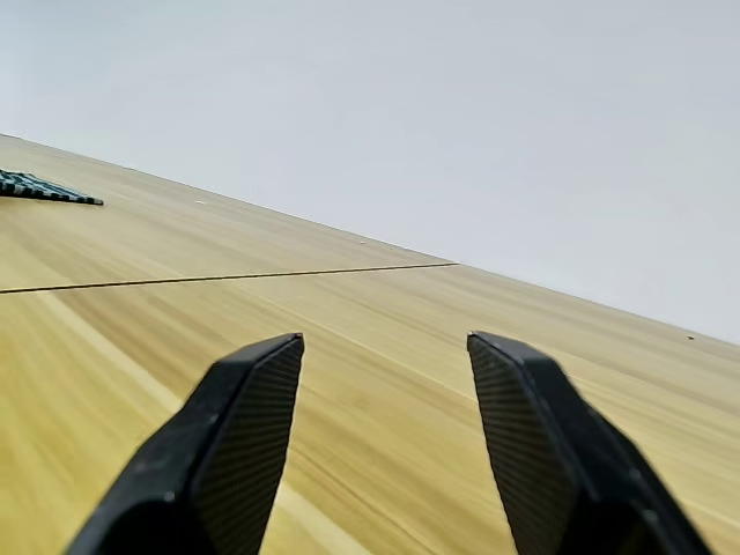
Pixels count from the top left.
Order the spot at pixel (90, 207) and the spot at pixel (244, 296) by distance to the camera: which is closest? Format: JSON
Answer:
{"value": "spot at pixel (244, 296)"}
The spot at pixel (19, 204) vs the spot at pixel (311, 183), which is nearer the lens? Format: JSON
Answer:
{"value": "spot at pixel (19, 204)"}
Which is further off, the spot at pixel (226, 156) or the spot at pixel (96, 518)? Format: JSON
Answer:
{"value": "spot at pixel (226, 156)"}
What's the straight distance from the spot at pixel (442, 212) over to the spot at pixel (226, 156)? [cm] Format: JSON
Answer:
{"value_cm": 50.4}
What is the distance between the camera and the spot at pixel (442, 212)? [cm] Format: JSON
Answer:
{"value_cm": 63.4}
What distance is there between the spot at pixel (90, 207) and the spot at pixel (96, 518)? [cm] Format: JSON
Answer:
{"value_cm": 57.1}
